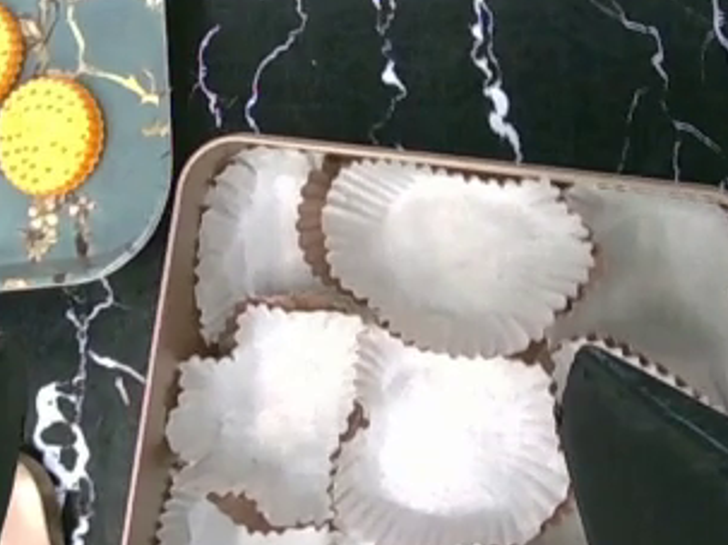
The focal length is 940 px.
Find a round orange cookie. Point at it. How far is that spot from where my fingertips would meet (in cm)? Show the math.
Where the fingertips would meet: pixel (284, 365), depth ~ 14.9 cm
Round orange cookie: pixel (49, 135), depth ~ 37.8 cm
Ahead = object depth - fingertip depth = 37.8 - 14.9 = 22.9 cm
Right of the fingertips ~ -9.7 cm
Down from the fingertips ~ -6.3 cm
Straight-line distance = sqrt(ahead**2 + right**2 + down**2) = sqrt(22.9**2 + (-9.7)**2 + (-6.3)**2) = 25.7 cm
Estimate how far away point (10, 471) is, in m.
0.143
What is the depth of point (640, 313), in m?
0.296
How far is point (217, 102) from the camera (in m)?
0.373
